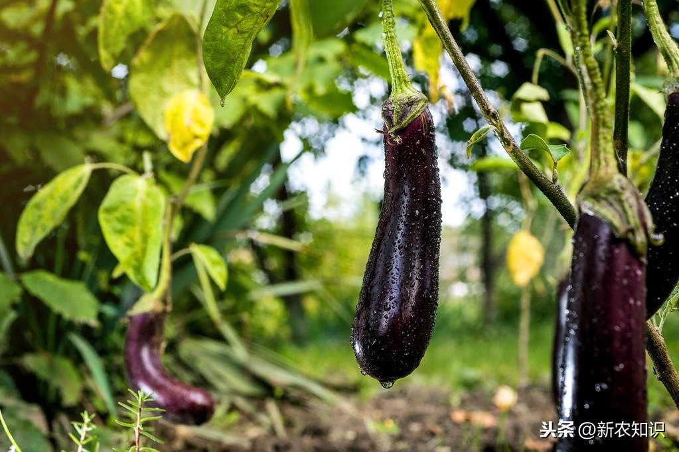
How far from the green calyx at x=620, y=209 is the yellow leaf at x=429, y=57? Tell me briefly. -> The yellow leaf at x=429, y=57 and the green calyx at x=620, y=209 are 39.3 centimeters apart.
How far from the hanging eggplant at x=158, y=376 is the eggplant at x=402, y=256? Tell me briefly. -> The eggplant at x=402, y=256 and the hanging eggplant at x=158, y=376 are 37.3 centimeters apart.
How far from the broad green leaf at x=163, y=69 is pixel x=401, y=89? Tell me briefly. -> Pixel x=401, y=89 and the broad green leaf at x=163, y=69 are 39.6 centimeters apart.
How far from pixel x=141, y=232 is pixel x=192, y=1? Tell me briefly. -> Pixel x=192, y=1 and pixel x=141, y=232 are 26.3 centimeters apart.
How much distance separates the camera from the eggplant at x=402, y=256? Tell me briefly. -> The estimated depth of the eggplant at x=402, y=256 from the camera is 61.7 centimeters.
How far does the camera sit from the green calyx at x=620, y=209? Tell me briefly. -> The green calyx at x=620, y=209 has a depth from the camera of 55.3 centimeters.
